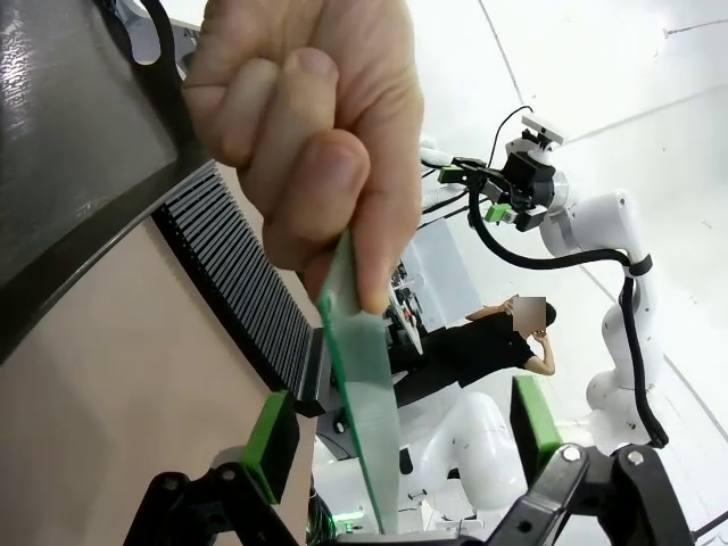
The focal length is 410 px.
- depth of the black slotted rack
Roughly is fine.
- about 474 mm
